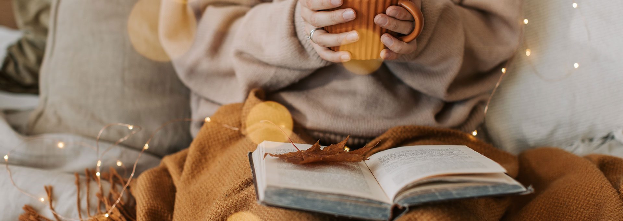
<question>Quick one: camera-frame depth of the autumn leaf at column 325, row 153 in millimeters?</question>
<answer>about 463 millimeters</answer>
